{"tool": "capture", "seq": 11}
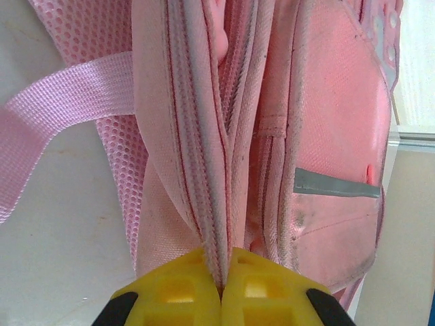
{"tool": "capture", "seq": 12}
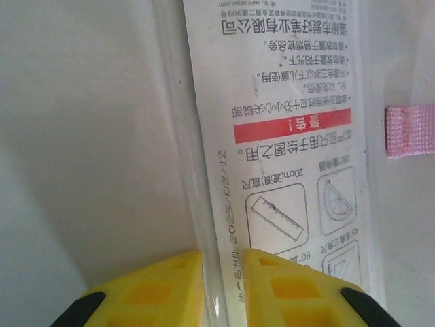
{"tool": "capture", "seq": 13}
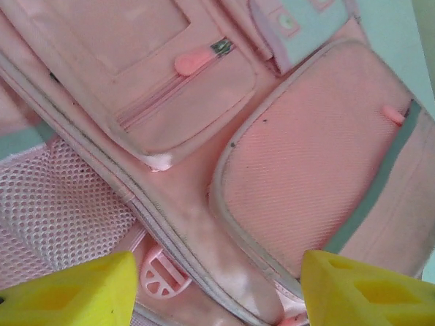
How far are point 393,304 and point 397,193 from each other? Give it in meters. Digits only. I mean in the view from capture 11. 0.279
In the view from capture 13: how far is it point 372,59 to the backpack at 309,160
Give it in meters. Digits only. 0.136
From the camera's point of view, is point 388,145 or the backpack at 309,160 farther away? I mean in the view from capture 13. point 388,145
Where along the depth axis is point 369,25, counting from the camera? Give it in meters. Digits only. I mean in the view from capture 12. 0.113
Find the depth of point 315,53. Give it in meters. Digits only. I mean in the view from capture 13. 0.233
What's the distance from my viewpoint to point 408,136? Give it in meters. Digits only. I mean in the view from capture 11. 0.745
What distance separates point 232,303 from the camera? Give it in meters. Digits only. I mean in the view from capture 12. 0.093
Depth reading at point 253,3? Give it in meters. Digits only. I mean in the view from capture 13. 0.204
